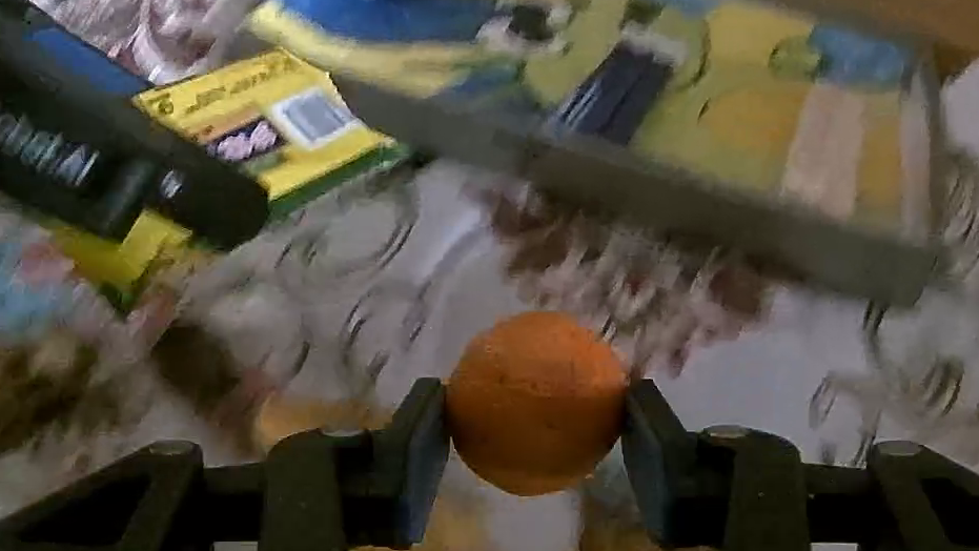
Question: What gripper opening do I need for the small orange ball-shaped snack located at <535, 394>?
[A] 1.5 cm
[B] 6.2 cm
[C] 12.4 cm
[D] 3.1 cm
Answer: [D] 3.1 cm

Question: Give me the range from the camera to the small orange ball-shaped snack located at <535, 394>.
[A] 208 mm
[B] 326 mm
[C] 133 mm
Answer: [C] 133 mm

